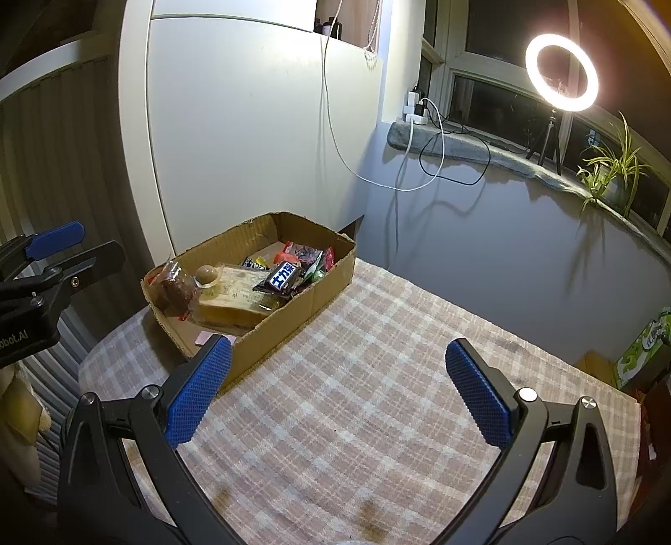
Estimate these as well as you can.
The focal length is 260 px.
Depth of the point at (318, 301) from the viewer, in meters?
The point at (318, 301) lies at roughly 0.317m from the camera.
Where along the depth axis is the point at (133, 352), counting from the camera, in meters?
From the look of it, the point at (133, 352) is 0.237m from the camera.
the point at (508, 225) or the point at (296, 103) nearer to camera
For the point at (508, 225) versus the point at (296, 103), closer to the camera is the point at (296, 103).
